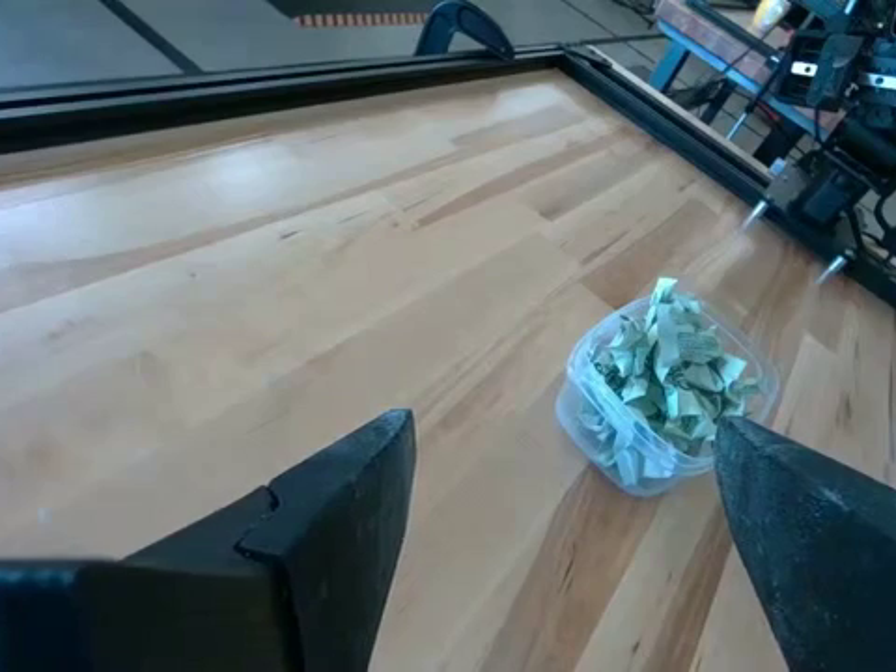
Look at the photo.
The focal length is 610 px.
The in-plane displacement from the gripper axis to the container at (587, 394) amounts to 0.9 inches to the right and 2.8 inches down.
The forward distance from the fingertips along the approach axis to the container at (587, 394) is 6.9 inches.
